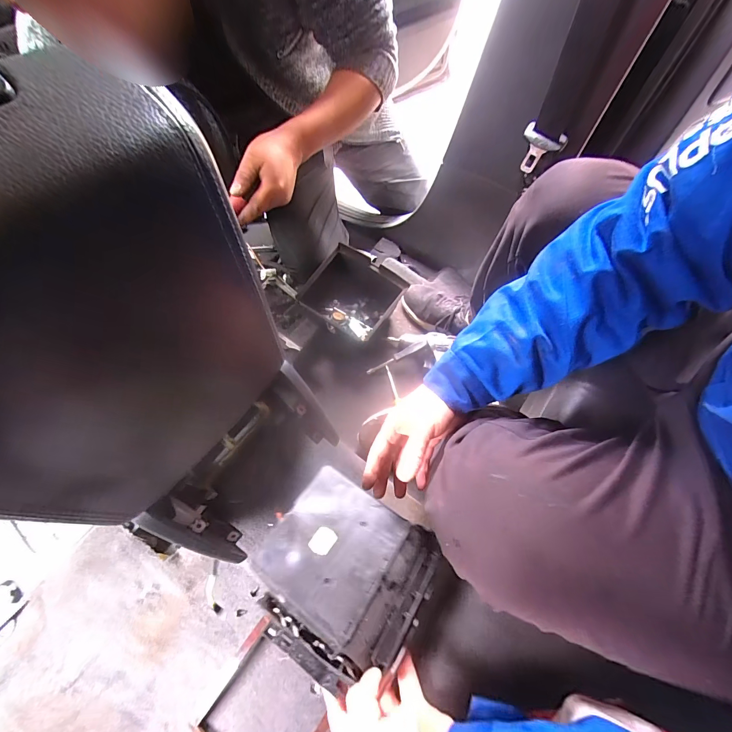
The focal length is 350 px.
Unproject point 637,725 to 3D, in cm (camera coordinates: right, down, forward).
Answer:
(18.8, 24.8, 24.3)

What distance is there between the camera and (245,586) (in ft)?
2.10

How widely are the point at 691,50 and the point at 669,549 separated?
2.630 feet

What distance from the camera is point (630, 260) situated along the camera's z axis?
1.021ft

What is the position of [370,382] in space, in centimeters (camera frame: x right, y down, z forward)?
(1.1, 3.8, 80.3)

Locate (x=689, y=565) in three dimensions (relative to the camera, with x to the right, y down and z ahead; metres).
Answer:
(0.230, 0.142, 0.251)

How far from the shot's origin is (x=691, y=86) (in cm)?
62.1

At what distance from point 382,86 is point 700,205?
433 mm

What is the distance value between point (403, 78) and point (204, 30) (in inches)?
29.20

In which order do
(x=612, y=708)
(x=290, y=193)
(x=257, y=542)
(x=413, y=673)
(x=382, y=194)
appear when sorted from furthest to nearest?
(x=382, y=194)
(x=257, y=542)
(x=290, y=193)
(x=413, y=673)
(x=612, y=708)

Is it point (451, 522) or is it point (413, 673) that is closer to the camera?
point (451, 522)

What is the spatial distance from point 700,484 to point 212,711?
746 millimetres

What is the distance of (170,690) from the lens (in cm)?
57.9

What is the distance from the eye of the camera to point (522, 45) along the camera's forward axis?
19.26 inches

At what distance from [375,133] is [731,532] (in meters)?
0.83

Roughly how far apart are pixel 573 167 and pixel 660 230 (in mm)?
164

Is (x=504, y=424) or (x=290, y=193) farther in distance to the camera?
(x=290, y=193)

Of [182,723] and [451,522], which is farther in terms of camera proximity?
[182,723]

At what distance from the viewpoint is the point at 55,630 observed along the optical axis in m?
0.58

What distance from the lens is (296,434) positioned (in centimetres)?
59.5

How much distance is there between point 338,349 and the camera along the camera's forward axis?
819 millimetres

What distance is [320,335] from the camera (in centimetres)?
81.3

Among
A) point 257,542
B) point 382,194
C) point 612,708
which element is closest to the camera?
point 612,708
